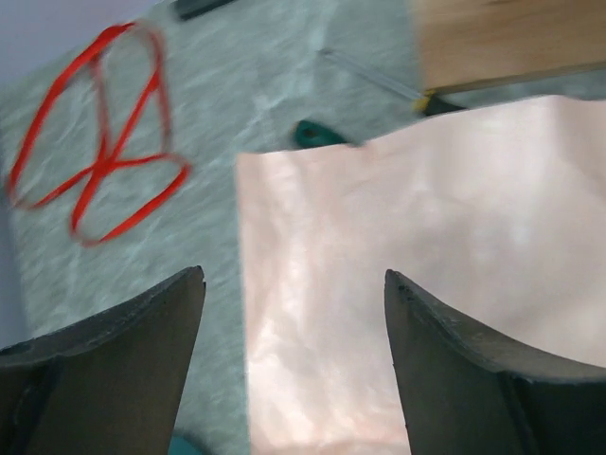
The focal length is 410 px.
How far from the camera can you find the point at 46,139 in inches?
16.33

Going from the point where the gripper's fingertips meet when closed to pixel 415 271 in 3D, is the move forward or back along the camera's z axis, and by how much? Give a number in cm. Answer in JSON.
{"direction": "forward", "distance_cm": 11.5}

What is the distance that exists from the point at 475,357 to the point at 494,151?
0.198 metres

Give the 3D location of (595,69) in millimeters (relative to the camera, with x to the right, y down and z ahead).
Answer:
(208, -112, 285)

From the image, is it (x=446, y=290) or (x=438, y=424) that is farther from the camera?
(x=446, y=290)

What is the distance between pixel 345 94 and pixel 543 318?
220 mm

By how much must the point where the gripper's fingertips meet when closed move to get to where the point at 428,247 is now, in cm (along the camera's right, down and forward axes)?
(8.4, -0.5, 11.0)

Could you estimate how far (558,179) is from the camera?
9.08 inches

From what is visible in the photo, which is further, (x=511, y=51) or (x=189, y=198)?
(x=189, y=198)

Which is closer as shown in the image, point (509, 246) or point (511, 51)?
point (509, 246)

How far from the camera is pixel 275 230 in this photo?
0.322 metres

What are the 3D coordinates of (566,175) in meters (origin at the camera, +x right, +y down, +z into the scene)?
(0.151, -0.030, 0.230)

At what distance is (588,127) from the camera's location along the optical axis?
25.2 centimetres

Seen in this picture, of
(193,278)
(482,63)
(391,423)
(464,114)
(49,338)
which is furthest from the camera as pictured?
(482,63)

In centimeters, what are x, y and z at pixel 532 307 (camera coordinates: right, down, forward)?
(13.9, 4.8, 24.3)

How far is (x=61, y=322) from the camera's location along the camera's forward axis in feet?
1.232

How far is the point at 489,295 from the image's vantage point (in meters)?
0.247

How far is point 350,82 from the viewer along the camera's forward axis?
33.6 centimetres

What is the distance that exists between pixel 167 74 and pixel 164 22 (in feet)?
0.185

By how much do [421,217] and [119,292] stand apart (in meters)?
0.268

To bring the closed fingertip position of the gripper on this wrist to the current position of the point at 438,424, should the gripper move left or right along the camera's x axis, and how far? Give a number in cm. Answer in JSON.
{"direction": "right", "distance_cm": 3.3}

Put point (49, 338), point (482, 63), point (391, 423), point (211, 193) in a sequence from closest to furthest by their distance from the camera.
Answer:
point (49, 338), point (391, 423), point (482, 63), point (211, 193)

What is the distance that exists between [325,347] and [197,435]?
0.132 m

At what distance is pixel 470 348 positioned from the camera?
0.256 ft

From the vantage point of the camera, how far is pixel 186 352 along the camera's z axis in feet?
0.424

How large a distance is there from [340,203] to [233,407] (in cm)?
17.9

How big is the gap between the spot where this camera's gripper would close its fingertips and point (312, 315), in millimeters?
160
